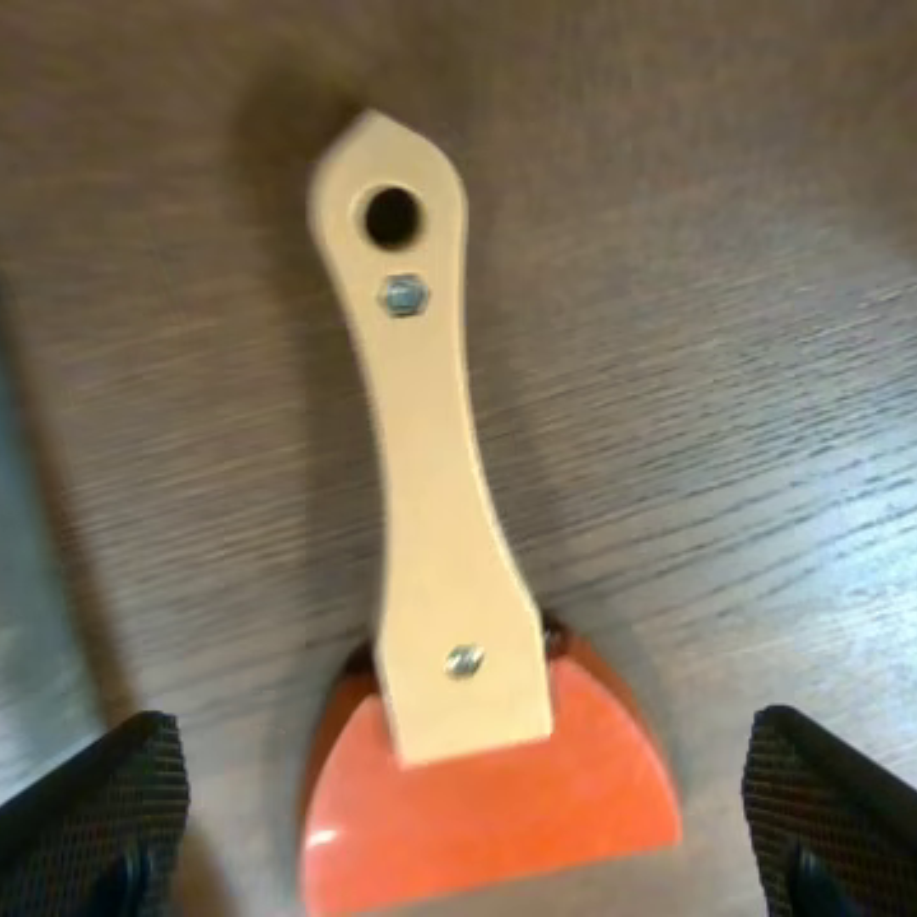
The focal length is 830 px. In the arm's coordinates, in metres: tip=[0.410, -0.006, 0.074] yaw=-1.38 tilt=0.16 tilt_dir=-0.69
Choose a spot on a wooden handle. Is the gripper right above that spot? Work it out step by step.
Wooden handle: pixel (459, 622)
Spot straight below the gripper: (424, 516)
Offset right in the picture ≈ 0.008 m
Offset up in the picture ≈ -0.024 m
Picture right, in the arm's axes = (cos(yaw), sin(yaw)) = (cos(-1.38), sin(-1.38)) = (0.190, -0.982)
Picture up, in the arm's axes = (-sin(yaw), cos(yaw)) = (0.982, 0.190)
Move = offset right × picture right + offset up × picture up = 0.008 × (0.190, -0.982) + (-0.024) × (0.982, 0.190) = (-0.022, -0.012) m
Target = tip + move = (0.410, -0.006) + (-0.022, -0.012) = (0.388, -0.018) m
Length of the move = √((-0.022)² + (-0.012)²) = 0.025 m
Lined up (within 0.02 m)? 0.025 ≥ 0.02, so no
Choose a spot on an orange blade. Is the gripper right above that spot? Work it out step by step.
Orange blade: pixel (538, 806)
Spot straight below the gripper: (424, 516)
Offset right in the picture ≈ 0.026 m
Offset up in the picture ≈ -0.079 m
Picture right, in the arm's axes = (cos(yaw), sin(yaw)) = (cos(-1.38), sin(-1.38)) = (0.190, -0.982)
Picture up, in the arm's axes = (-sin(yaw), cos(yaw)) = (0.982, 0.190)
Move = offset right × picture right + offset up × picture up = 0.026 × (0.190, -0.982) + (-0.079) × (0.982, 0.190) = (-0.073, -0.041) m
Target = tip + move = (0.410, -0.006) + (-0.073, -0.041) = (0.337, -0.047) m
Length of the move = √((-0.073)² + (-0.041)²) = 0.084 m
Lined up (within 0.02 m)? 0.084 ≥ 0.02, so no
